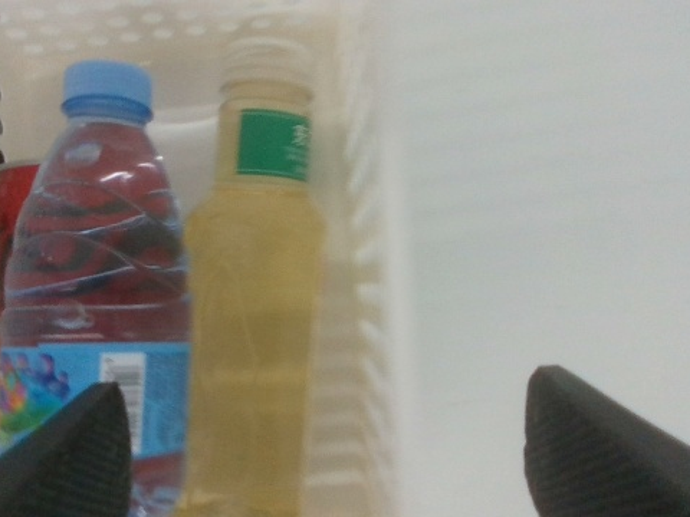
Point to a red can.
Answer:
(15, 203)

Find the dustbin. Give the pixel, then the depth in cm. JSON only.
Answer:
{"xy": [362, 216], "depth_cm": 31.4}

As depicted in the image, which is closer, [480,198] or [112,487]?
[112,487]

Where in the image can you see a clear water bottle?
(98, 273)

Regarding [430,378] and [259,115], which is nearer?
[259,115]

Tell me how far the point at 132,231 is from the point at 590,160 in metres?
0.212

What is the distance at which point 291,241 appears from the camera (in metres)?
0.245

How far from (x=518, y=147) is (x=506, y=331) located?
0.087 meters

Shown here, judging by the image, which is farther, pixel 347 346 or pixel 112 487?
pixel 347 346

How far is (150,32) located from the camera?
286 mm

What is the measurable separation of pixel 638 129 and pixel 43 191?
259 mm

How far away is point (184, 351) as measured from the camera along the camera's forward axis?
0.222m

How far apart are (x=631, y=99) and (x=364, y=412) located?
193 millimetres

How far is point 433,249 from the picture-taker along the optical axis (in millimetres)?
311

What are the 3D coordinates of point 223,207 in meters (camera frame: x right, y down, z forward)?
(-0.046, -0.019, 0.244)

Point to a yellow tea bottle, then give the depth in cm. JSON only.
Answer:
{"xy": [258, 331], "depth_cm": 24.0}

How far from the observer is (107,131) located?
220 mm

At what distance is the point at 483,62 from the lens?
1.039 ft

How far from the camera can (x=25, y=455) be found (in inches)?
3.47

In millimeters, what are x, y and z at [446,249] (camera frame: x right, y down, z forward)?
(48, -4, 310)

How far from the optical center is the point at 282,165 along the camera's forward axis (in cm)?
25.0
